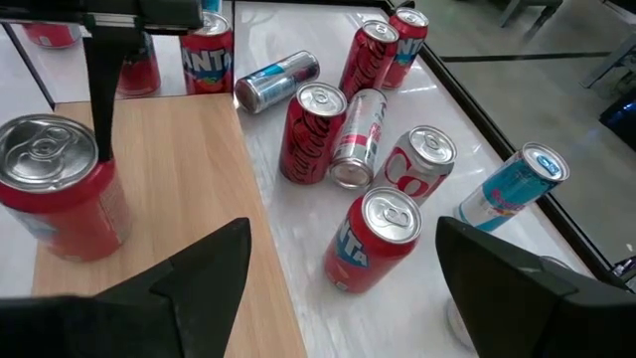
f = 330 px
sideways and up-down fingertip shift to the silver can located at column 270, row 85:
Left: 7.6 centimeters, up: 1.7 centimeters
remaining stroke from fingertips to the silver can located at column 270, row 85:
37.9 centimeters
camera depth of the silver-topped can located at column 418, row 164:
32.7 centimeters
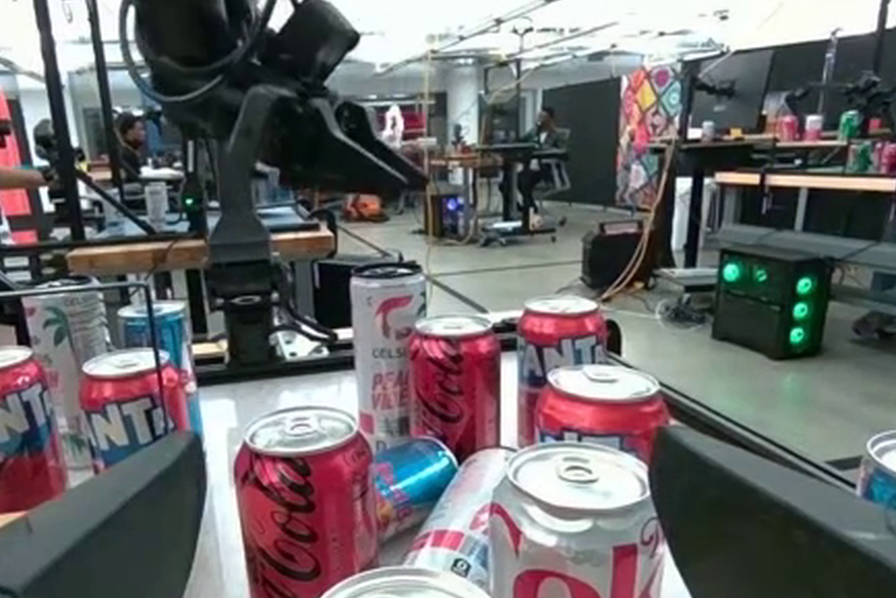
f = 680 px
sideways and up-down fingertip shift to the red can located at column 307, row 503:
Left: 3.2 centimeters, down: 10.5 centimeters
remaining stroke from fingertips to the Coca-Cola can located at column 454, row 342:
31.1 centimeters
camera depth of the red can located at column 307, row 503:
28.9 centimeters
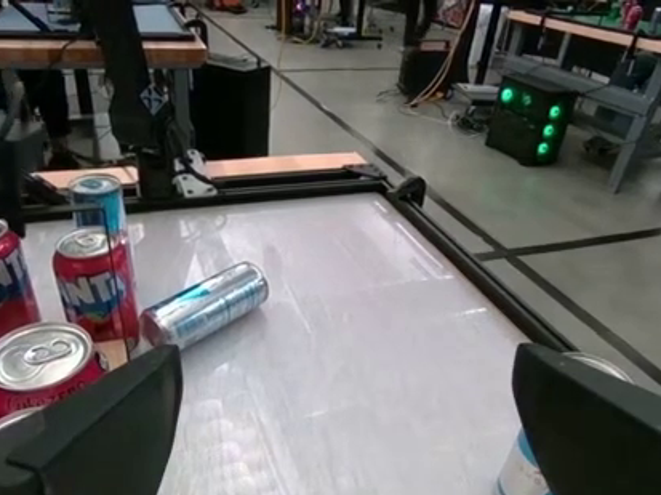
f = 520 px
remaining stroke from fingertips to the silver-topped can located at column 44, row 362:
14.5 centimeters
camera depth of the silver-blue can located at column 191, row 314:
50.5 centimeters
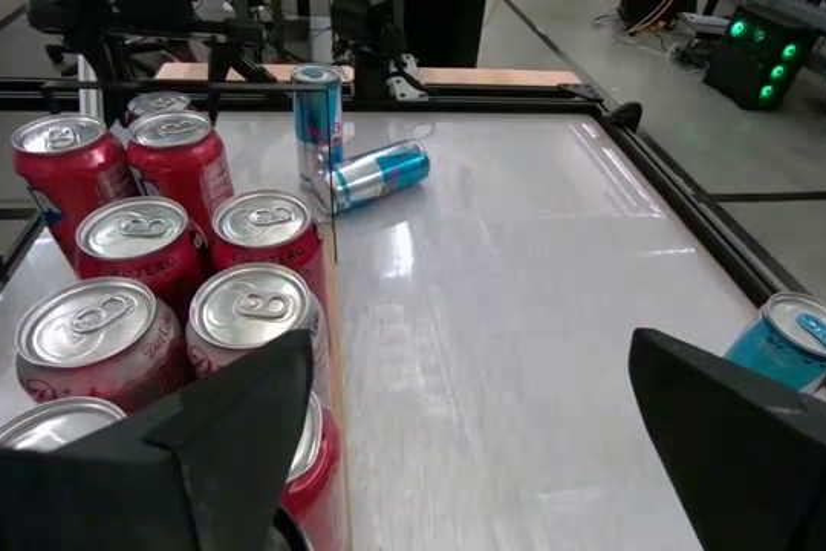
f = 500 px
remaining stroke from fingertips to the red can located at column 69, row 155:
22.6 centimeters
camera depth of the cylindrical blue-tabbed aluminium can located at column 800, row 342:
28.6 centimeters
